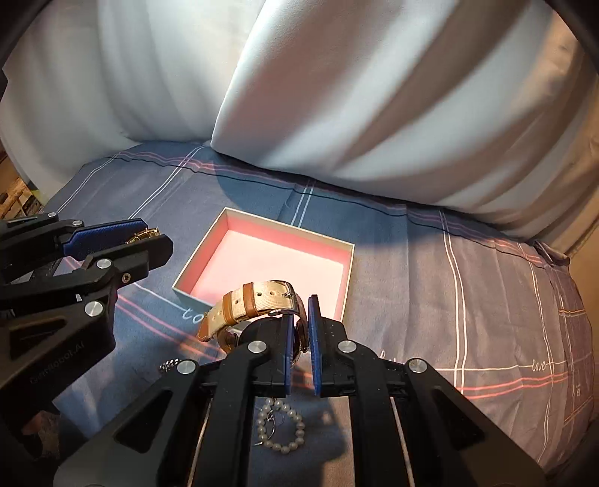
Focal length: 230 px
Measured in 3D, the distance from the spot at pixel (452, 212) to the spot at pixel (201, 359) is 58 cm.
From the lens, the spot at pixel (452, 212) is about 46 cm away.
The spot at pixel (201, 359) appears at a camera distance of 24 cm.
Looking through the camera, the spot at pixel (221, 58) is about 30 cm away.
Looking through the camera, the spot at pixel (224, 227) is about 35 cm away.
The spot at pixel (129, 373) has a depth from the camera of 19 cm.
Of the two, the spot at pixel (119, 167) and the spot at pixel (350, 160), the farther is the spot at pixel (119, 167).
